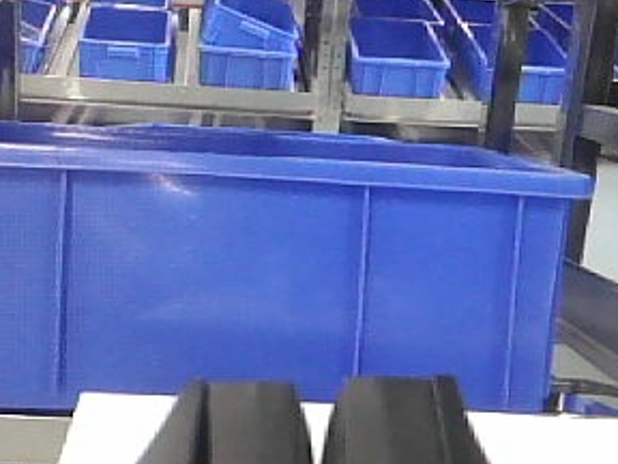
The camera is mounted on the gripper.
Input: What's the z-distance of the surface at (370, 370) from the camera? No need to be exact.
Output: 27 in
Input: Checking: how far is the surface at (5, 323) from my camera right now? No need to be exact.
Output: 27 in
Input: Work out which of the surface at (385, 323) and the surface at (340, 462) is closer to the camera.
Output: The surface at (340, 462)
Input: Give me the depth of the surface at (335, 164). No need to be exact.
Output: 26 in
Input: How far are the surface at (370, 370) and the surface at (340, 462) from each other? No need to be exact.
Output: 24 in
